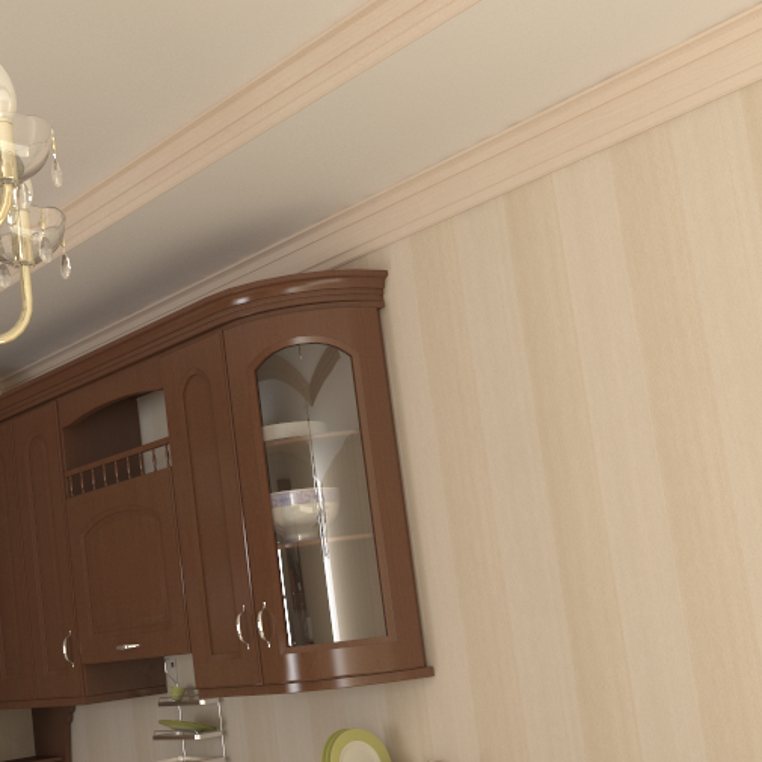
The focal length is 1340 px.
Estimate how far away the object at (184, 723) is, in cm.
399.5
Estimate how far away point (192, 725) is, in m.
3.969
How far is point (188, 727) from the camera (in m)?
3.967
